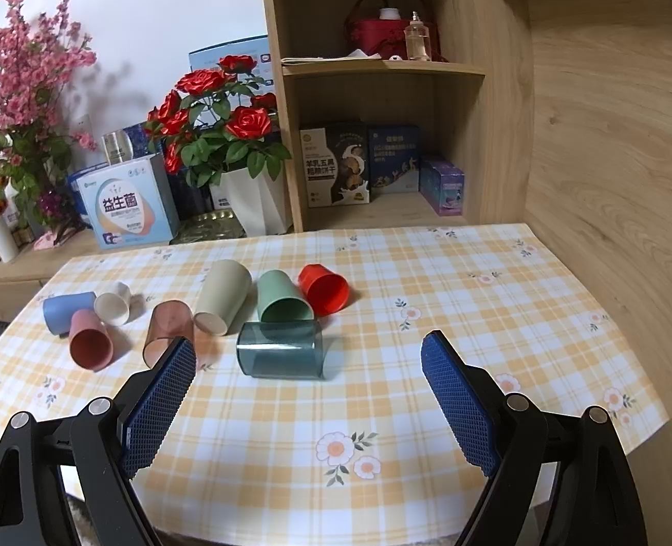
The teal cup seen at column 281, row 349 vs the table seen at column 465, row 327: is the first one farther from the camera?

No.

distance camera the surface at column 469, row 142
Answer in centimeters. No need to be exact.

68 cm.

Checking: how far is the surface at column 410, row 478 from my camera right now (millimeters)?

259 mm.

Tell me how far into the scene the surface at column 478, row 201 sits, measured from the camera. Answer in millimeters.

686 mm.

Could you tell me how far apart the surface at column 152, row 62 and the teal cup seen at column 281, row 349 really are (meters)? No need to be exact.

1.02 m.

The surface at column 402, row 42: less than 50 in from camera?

Yes.

